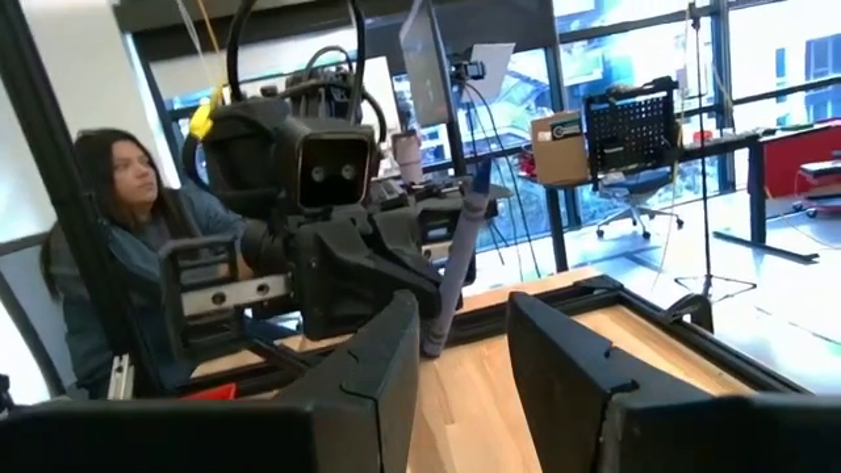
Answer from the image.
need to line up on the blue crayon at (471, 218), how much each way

Shift it 0.5 cm right and 0.6 cm up.

